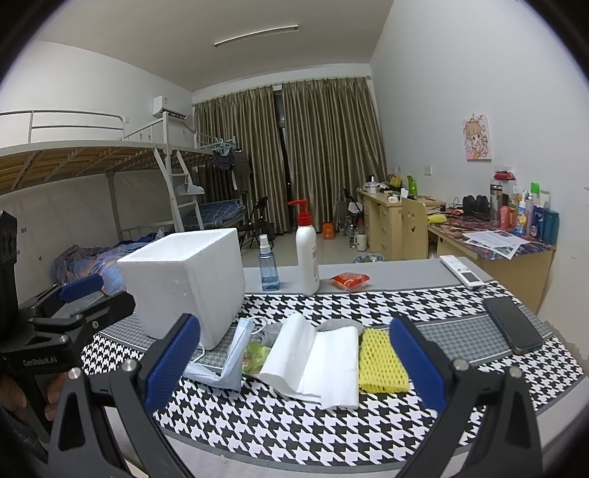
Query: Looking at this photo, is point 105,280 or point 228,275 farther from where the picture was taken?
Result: point 105,280
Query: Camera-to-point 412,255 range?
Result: roughly 121.9 centimeters
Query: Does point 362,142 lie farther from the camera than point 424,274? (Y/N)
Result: Y
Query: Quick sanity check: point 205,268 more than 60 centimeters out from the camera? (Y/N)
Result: N
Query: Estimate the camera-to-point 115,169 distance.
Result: roughly 195.8 centimeters
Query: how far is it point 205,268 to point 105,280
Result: roughly 135.4 centimeters
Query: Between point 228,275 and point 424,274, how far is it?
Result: roughly 45.5 centimeters
